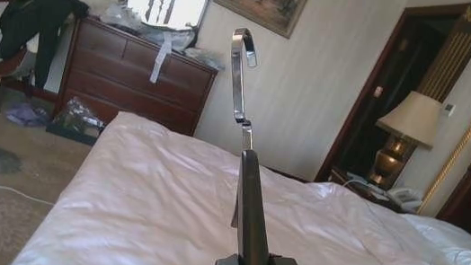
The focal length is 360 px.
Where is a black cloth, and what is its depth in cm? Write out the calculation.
Pixel: (38, 13)
Opposite edges: (3, 11), (57, 42)
Span in pixels = sqrt((57 - 3)**2 + (42 - 11)**2) = 62 px
Real span ~ 42.1 cm
Distance from the camera = focal length * real span / span in pixels = 360 * 42.1 / 62 = 244.5 cm
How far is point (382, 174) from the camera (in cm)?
273.0
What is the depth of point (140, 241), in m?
0.794
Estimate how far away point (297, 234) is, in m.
1.246
